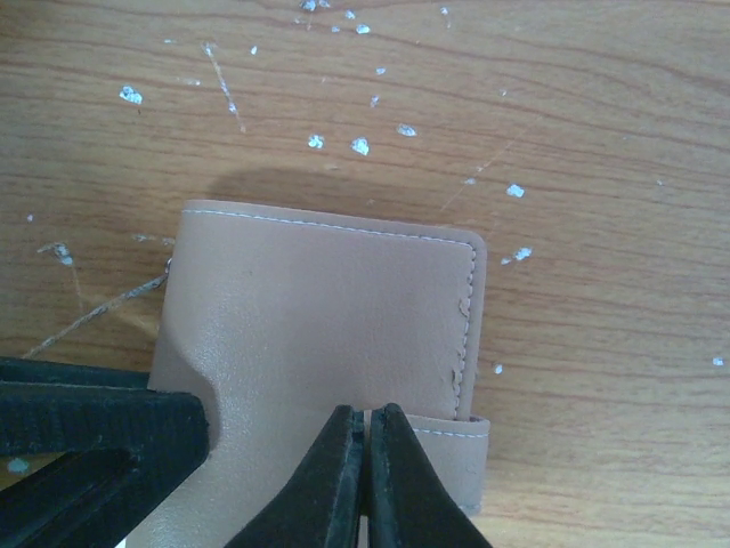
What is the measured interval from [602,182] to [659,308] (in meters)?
0.04

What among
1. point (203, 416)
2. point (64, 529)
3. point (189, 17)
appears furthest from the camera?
point (189, 17)

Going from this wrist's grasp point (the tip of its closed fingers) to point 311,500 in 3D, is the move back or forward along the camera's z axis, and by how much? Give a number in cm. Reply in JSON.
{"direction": "back", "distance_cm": 4.0}

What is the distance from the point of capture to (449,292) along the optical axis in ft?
0.35

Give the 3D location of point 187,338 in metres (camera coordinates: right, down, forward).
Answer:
(-0.040, 0.015, 0.101)

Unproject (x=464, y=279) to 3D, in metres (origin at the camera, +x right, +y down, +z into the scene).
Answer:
(0.024, 0.002, 0.106)

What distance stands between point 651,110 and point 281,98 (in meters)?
0.11

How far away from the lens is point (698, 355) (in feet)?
0.41

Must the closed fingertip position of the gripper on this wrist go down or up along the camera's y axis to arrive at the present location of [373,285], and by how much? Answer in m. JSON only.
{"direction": "up", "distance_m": 0.029}

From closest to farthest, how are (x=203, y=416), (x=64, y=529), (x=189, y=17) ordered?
1. (x=64, y=529)
2. (x=203, y=416)
3. (x=189, y=17)

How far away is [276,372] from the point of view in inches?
4.00

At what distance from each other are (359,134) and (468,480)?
3.66 inches

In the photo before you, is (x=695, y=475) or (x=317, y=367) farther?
(x=695, y=475)

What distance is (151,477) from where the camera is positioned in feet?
0.29

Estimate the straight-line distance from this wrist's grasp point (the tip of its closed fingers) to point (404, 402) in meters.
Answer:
0.01

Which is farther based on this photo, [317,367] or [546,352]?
[546,352]

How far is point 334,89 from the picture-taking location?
0.407 ft

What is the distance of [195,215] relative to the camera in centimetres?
10.3

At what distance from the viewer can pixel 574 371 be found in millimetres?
124

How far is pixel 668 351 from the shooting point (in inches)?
4.94

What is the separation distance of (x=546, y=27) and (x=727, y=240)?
8.1 cm

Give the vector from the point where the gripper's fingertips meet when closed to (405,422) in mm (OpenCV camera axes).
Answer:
(6, -6, -16)

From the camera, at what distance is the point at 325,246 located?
103 millimetres

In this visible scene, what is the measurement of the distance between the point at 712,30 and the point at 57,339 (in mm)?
205

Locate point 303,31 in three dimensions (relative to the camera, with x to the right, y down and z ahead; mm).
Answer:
(-17, -67, 124)

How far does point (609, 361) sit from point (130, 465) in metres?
0.12

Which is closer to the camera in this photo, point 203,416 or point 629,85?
point 203,416
